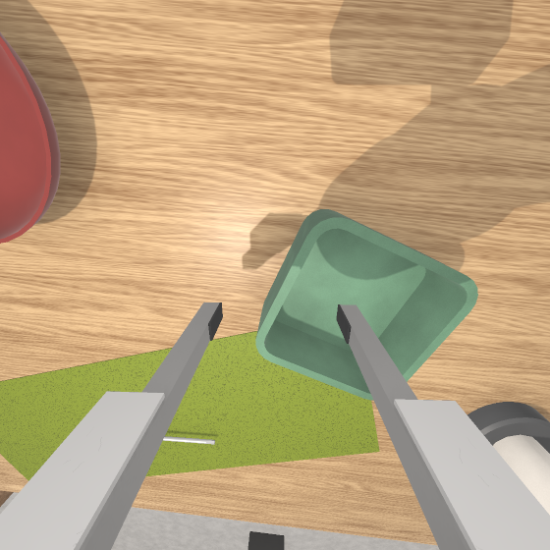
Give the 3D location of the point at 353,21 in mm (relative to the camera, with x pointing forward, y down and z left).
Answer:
(142, -158, -48)

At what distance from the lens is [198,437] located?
0.962 feet

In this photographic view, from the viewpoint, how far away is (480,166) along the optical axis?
166 millimetres

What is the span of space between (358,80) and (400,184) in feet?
0.248

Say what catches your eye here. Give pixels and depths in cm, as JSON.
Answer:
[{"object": "bin", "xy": [365, 281], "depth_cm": 20.0}]

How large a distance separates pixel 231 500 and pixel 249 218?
418mm

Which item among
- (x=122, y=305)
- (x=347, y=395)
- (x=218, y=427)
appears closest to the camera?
(x=122, y=305)

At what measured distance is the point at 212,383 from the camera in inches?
10.15

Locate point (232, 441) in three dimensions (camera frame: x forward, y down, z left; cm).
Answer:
(29.2, 21.3, 5.5)

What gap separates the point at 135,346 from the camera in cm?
24.6

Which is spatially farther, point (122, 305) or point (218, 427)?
point (218, 427)

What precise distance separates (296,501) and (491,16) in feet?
1.758

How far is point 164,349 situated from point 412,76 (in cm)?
31.1

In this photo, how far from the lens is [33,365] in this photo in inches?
10.41

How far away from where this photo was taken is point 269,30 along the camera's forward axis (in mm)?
146

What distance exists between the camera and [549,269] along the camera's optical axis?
19.1 centimetres

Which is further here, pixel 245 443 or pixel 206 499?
pixel 206 499

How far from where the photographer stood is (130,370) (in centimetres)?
25.8
